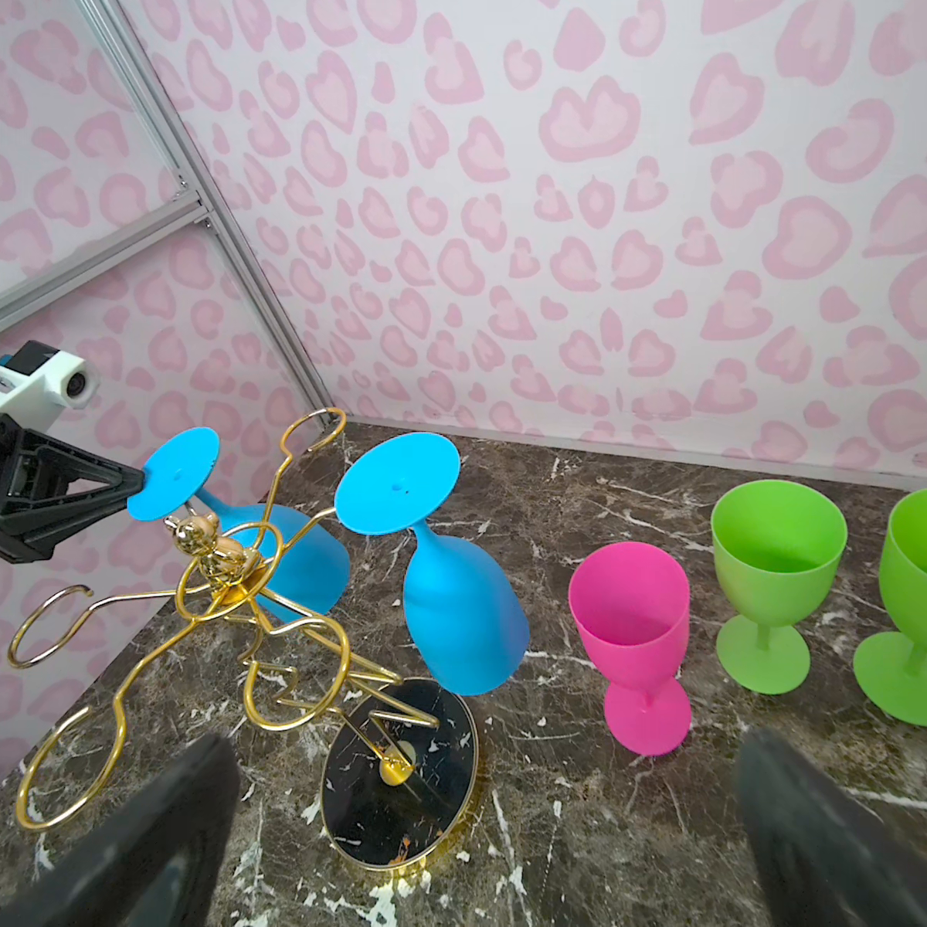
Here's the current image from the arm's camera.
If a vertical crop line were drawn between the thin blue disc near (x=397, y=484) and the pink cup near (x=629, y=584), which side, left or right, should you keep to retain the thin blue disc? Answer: left
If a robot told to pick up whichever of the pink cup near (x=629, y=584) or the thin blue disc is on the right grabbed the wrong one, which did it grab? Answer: the thin blue disc
